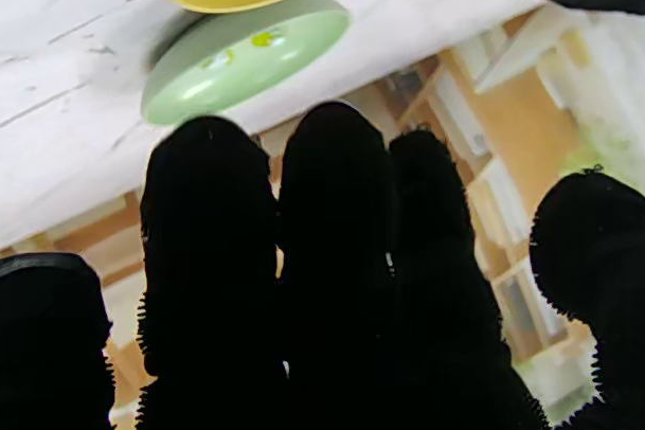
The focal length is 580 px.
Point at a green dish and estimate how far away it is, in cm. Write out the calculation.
Location: (258, 30)
Endpoints: (142, 99), (339, 5)
Apparent span = √((339 - 142)² + (99 - 5)²) = 218 px
True span ≈ 8.4 cm
Distance from the camera = focal length × true span / apparent span = 580 × 8.4 / 218 = 22.3 cm
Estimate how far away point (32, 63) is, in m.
0.185
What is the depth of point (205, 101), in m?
0.270
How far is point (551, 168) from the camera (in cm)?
73.6
